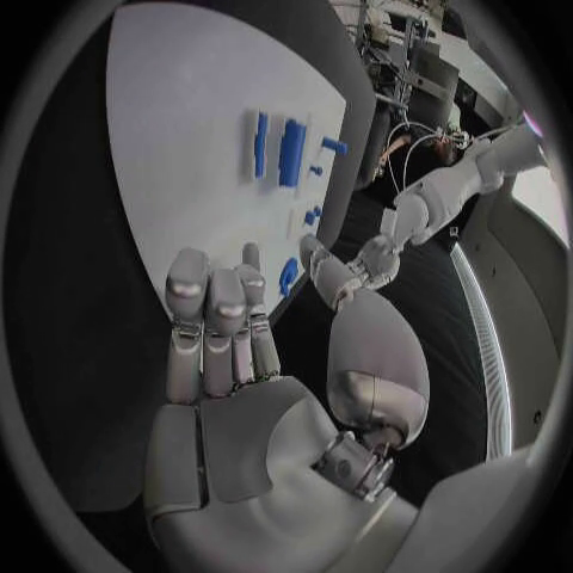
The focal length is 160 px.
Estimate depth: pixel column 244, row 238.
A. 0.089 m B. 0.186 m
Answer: B.
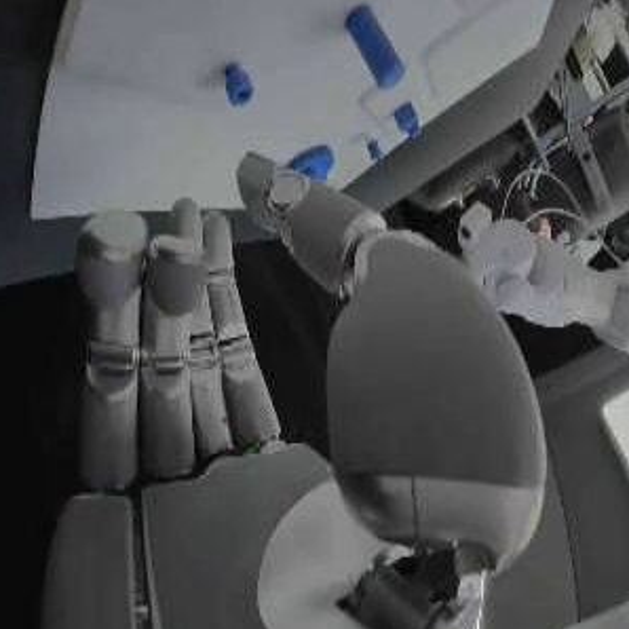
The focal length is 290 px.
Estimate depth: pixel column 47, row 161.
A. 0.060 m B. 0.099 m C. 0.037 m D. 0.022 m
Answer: B.
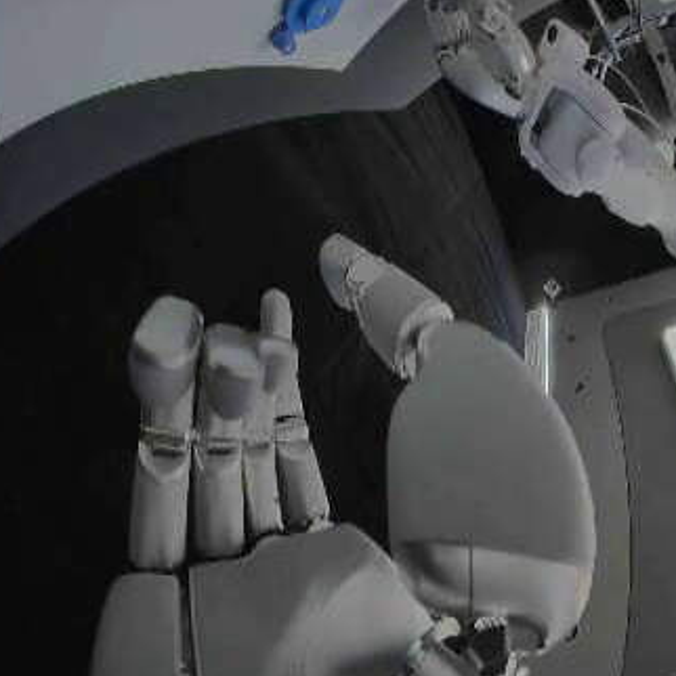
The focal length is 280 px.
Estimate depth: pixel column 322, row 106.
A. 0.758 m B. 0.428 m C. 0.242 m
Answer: B.
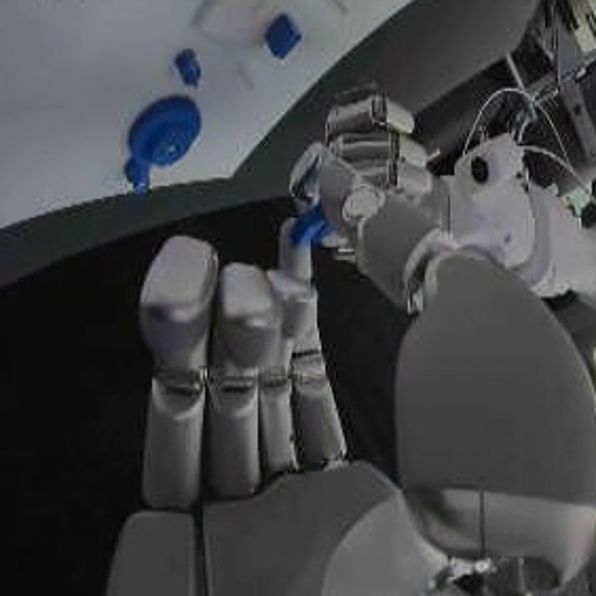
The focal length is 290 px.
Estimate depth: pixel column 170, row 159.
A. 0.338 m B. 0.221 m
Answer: B.
